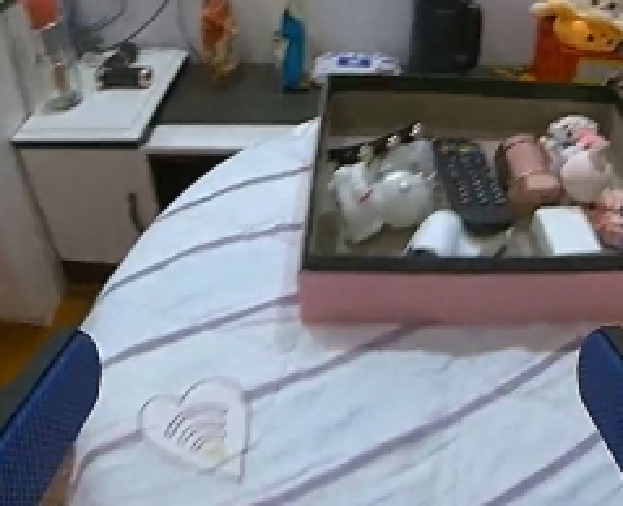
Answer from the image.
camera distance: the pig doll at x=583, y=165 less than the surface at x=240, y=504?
no
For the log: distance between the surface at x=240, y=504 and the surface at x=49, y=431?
8.6 inches
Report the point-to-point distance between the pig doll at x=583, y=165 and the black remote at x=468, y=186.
3.5 inches
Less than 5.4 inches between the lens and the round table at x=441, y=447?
no
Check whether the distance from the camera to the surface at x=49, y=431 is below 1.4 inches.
no
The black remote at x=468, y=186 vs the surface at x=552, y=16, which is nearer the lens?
the black remote at x=468, y=186
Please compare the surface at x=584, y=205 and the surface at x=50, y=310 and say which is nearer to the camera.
the surface at x=584, y=205
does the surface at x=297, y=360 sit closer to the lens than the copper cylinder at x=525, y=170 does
yes
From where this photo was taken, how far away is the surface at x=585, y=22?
37.7 inches
